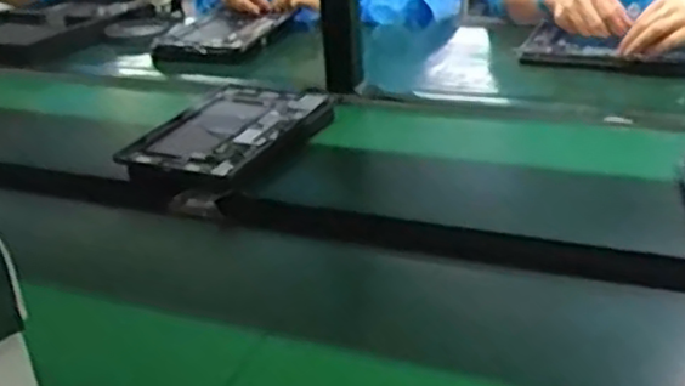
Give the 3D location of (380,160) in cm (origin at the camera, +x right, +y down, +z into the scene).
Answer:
(4.5, -3.8, 97.9)

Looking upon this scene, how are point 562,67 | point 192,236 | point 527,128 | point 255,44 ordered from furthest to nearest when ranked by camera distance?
1. point 255,44
2. point 562,67
3. point 527,128
4. point 192,236

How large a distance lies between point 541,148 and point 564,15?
0.831ft

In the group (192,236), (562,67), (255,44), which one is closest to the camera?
(192,236)

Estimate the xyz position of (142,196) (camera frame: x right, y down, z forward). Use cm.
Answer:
(-22.3, 0.3, 91.8)

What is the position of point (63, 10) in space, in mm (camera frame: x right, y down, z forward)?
(-521, -342, 1539)

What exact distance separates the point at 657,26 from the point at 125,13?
899mm

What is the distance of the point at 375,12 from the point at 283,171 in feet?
2.159

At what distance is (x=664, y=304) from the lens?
2.448ft

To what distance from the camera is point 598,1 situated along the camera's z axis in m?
1.207

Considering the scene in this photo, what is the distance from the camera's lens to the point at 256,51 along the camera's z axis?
1337 mm

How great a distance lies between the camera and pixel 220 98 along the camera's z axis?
3.658ft

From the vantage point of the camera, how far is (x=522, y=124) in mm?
1073

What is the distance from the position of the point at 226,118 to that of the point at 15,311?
21.72 inches

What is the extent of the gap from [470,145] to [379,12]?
53.4 centimetres

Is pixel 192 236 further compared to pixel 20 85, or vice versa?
pixel 20 85

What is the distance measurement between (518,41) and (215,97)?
48.5 cm

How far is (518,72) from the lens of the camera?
1229 mm

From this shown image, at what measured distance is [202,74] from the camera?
4.272 ft

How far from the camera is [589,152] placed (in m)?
1.030

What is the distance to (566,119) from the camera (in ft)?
3.466

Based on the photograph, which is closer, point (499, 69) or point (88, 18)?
point (499, 69)

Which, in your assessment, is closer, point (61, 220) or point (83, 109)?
point (61, 220)
